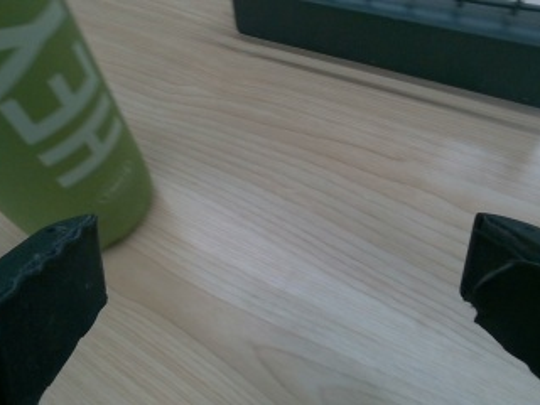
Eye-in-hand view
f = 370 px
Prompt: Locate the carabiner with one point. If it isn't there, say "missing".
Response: missing

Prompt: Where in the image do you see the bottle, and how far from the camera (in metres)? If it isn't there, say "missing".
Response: (21, 108), 0.12 meters

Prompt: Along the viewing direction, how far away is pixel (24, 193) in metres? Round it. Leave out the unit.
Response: 0.14

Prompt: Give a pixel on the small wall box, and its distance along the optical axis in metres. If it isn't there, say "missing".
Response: missing

